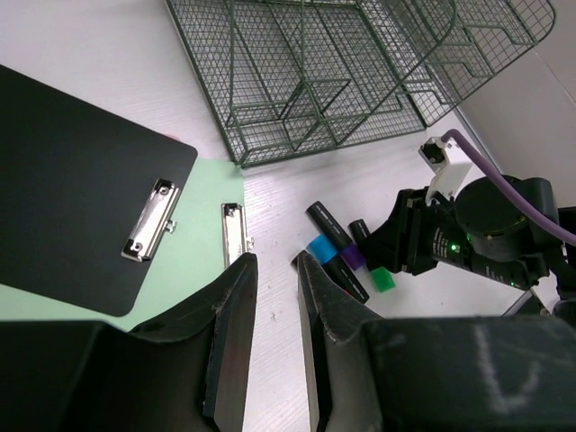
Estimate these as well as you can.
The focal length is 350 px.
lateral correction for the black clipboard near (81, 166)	Left
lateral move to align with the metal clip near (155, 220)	142 mm to the left
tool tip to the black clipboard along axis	205 mm
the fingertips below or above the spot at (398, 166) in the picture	Below
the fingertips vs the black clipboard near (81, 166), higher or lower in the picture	Lower
